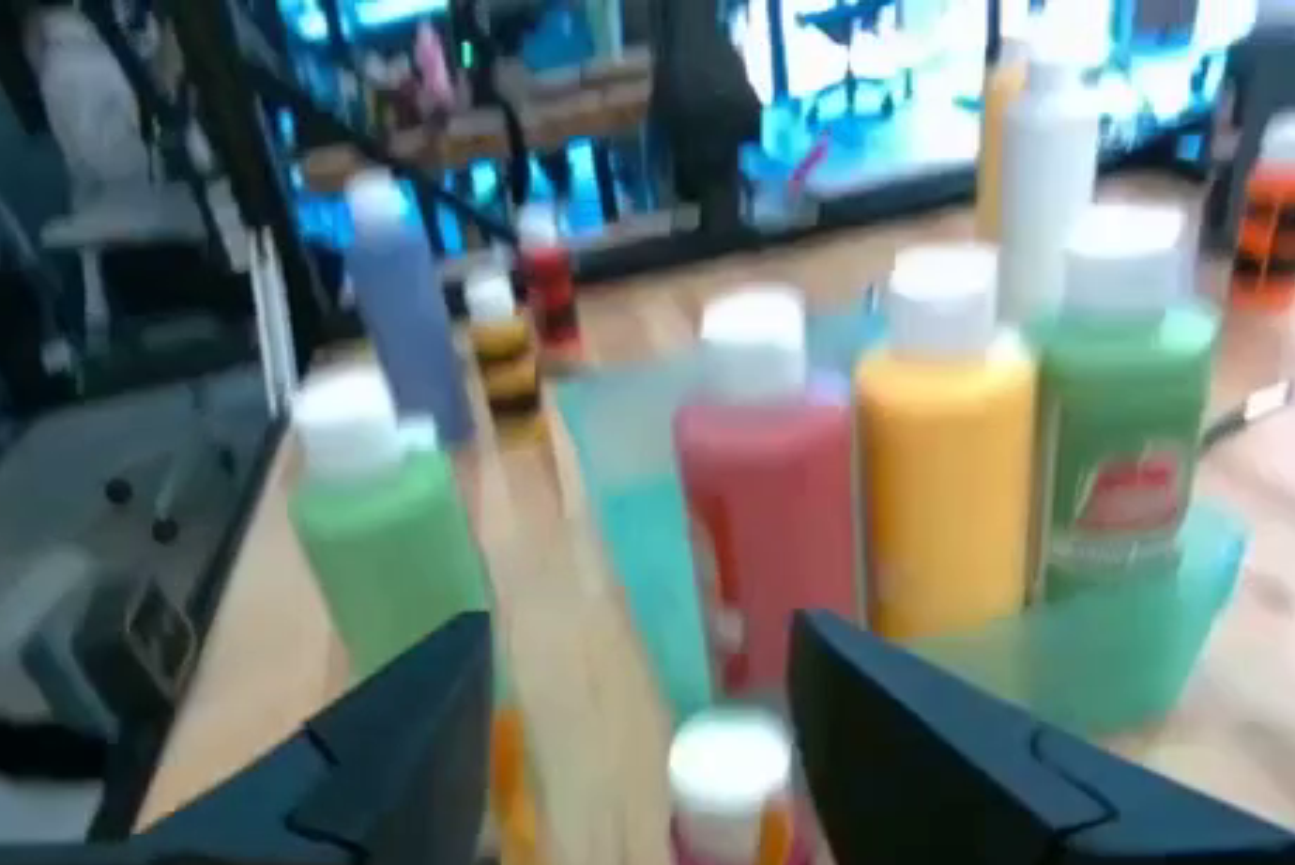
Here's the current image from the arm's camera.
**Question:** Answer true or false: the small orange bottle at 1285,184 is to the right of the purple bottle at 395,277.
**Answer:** true

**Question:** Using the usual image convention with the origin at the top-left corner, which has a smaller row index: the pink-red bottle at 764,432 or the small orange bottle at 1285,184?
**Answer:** the small orange bottle

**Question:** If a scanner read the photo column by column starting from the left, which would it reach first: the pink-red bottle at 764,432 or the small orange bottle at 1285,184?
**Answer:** the pink-red bottle

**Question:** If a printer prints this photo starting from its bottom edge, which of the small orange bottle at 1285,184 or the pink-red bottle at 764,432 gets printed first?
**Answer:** the pink-red bottle

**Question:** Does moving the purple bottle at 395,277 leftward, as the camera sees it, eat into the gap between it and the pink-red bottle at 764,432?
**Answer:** no

